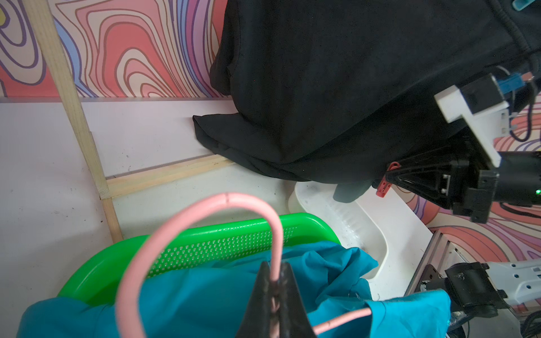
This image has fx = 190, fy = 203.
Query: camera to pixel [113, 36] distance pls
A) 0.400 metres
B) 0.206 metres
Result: A)
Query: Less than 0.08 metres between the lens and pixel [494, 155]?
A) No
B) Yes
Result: A)
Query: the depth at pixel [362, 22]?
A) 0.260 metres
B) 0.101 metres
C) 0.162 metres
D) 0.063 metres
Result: A)
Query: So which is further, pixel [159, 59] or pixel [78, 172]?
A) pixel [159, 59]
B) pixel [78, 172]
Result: A)
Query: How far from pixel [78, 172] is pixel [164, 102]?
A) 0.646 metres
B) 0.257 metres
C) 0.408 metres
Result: B)
